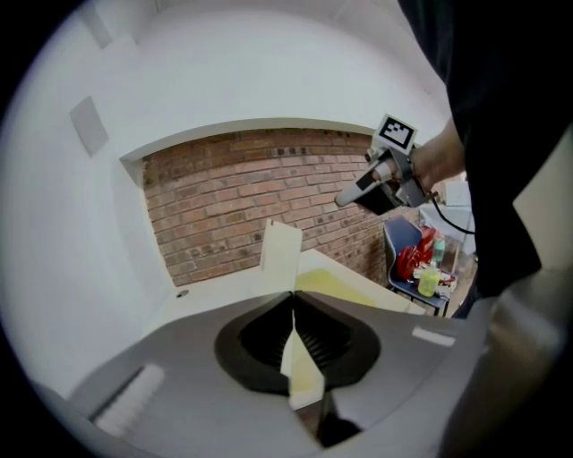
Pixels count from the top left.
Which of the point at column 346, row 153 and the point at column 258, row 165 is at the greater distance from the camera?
the point at column 346, row 153
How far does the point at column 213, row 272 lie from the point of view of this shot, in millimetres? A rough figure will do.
624mm
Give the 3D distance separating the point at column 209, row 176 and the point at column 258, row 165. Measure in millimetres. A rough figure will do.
242mm
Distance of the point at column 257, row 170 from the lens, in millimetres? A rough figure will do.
635mm
